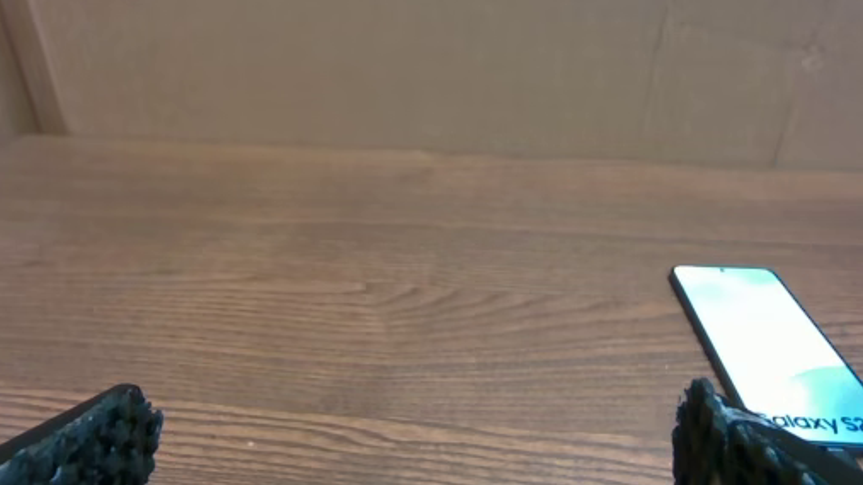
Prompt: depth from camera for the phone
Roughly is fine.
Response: The photo places the phone at a depth of 32 cm.

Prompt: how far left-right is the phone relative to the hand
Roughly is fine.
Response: The lateral move that lines the hand up with the phone is 21 cm to the right.

